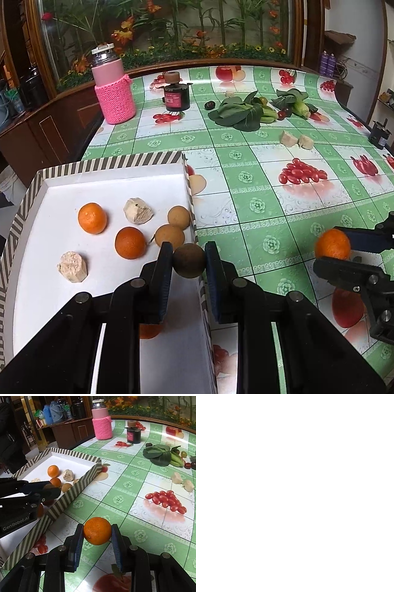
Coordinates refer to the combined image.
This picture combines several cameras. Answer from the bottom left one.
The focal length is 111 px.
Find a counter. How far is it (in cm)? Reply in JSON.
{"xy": [138, 511], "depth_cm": 19.2}
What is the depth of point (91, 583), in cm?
12.4
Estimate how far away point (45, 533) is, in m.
0.188
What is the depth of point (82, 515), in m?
0.207
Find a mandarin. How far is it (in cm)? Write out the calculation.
Location: (97, 530)
Opposite edges: (97, 516), (97, 545)
Span in pixels = 545 − 516 = 29 px
Real span ≈ 2.9 cm
Distance from the camera = focal length × real span ÷ span in pixels = 111 × 2.9 ÷ 29 = 11.1 cm
